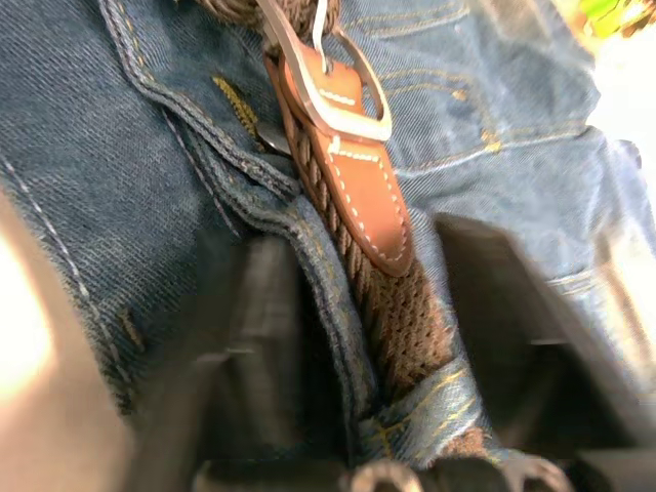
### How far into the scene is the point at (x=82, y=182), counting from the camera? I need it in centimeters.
The point at (x=82, y=182) sits about 8.4 centimeters away.

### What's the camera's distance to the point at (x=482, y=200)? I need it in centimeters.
It's about 16.8 centimeters away.

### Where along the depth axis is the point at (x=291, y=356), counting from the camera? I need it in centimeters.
I'd estimate 7.0 centimeters.

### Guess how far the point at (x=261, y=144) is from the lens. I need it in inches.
Approximately 4.1 inches.

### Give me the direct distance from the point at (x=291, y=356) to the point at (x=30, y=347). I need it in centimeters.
Straight line: 4.9 centimeters.

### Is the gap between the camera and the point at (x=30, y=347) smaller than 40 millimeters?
no

